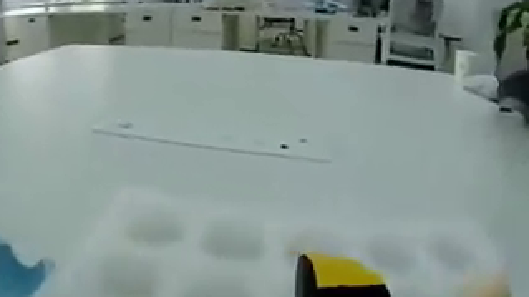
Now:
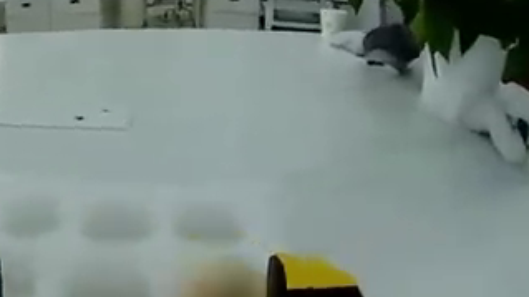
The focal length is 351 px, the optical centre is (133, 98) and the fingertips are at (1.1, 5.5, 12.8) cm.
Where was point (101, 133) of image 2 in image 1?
[300, 163]
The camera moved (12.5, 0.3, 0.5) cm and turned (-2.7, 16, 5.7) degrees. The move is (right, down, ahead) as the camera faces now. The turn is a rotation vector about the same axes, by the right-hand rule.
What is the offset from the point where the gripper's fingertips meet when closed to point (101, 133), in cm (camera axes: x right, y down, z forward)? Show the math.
In image 1: (300, 163)
Lens distortion: too large to triangulate
Depth by eye ~ 37.5 cm
Right of the camera = (x - centre x) * depth / focal length = (101 - 133) * 37.5 / 351 = -3.4 cm
Down from the camera = (y - centre y) * depth / focal length = (133 - 98) * 37.5 / 351 = 3.7 cm
From the fingertips = (right, down, depth) - fingertips = (-3.4, 3.7, 37.5) - (1.1, 5.5, 12.8) = (-4.5, -1.8, 24.7) cm
Between the fingers? no
